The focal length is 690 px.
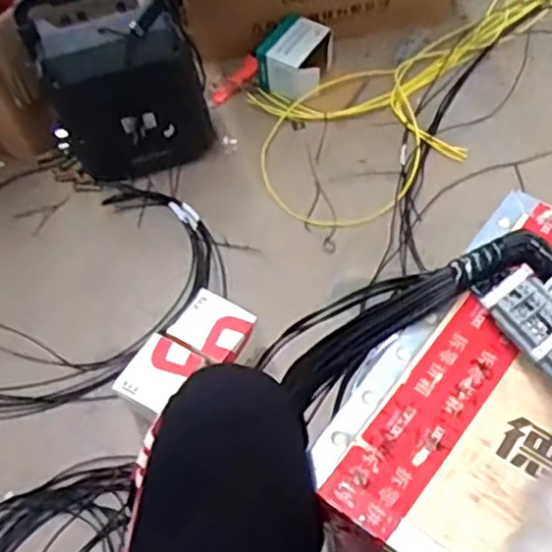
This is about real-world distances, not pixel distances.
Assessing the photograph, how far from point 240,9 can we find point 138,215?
48.0cm

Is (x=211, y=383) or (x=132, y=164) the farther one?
(x=132, y=164)

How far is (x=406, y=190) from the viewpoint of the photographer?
1170 millimetres

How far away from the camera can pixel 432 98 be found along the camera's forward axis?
4.298 ft

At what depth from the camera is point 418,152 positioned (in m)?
1.21

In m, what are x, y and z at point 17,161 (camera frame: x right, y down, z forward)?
(-0.461, -0.205, 1.309)

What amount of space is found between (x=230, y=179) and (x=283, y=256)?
0.617ft

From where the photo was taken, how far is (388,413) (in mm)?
519

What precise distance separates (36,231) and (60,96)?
23.6 centimetres

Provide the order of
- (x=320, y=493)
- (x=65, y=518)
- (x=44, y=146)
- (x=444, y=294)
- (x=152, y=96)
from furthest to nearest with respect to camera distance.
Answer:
(x=44, y=146), (x=152, y=96), (x=65, y=518), (x=444, y=294), (x=320, y=493)

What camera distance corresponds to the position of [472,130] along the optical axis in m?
1.25

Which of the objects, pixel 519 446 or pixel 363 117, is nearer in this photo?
pixel 519 446

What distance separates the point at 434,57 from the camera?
136.6 cm

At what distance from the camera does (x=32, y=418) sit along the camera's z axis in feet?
3.28

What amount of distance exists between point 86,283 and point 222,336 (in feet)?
1.08

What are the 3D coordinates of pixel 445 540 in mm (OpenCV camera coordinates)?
(117, 183, 464)

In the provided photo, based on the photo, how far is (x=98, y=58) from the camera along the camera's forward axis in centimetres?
106.0

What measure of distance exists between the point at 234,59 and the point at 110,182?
396mm

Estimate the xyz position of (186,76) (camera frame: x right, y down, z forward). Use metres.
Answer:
(-0.140, -0.317, 1.133)

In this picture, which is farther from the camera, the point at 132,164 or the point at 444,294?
the point at 132,164

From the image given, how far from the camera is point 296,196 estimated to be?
119.7 centimetres

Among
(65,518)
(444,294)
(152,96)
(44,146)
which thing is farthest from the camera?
(44,146)

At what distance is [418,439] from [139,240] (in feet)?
2.50
